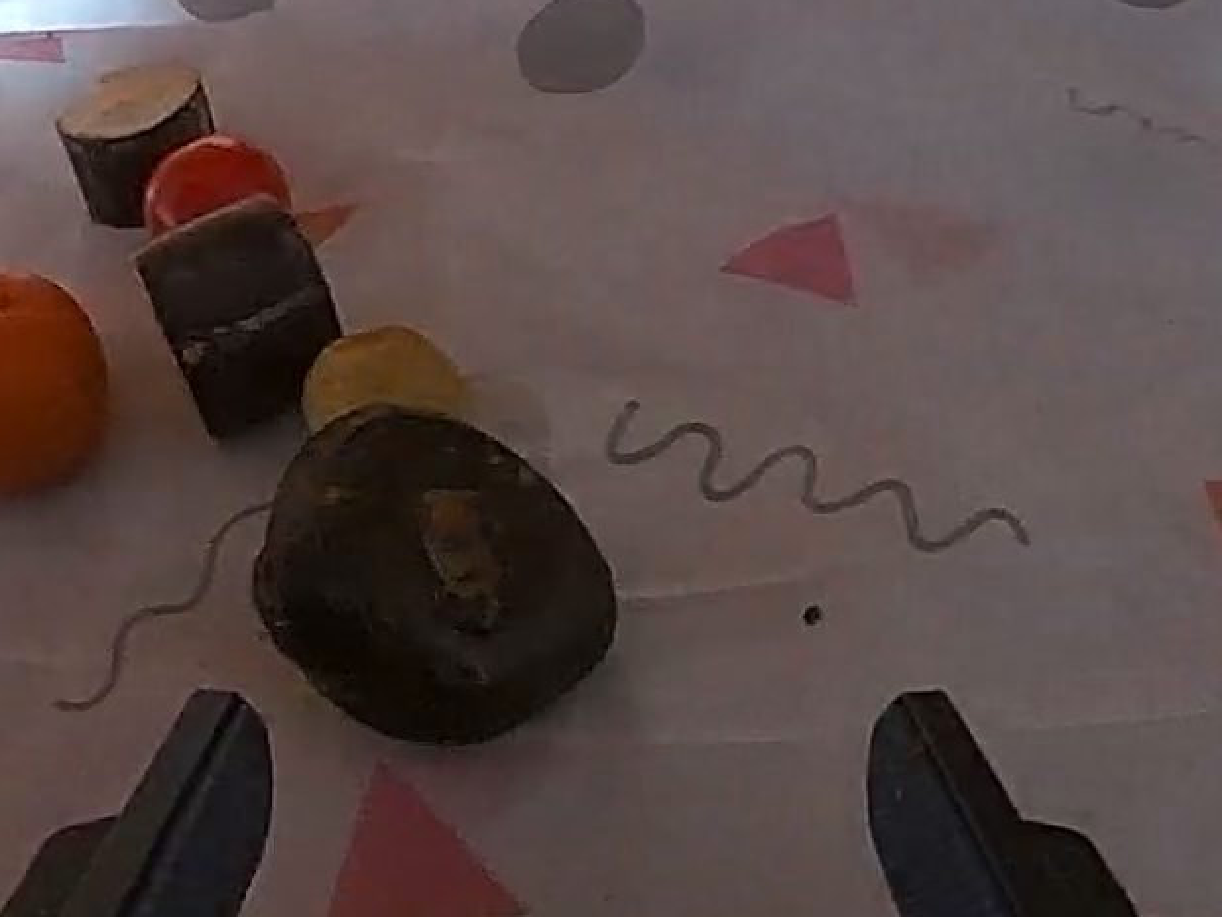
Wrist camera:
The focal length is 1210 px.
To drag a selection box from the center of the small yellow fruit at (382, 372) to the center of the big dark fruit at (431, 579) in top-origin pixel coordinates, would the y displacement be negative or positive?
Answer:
Positive.
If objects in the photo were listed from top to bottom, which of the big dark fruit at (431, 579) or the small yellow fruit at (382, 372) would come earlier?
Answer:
The small yellow fruit.
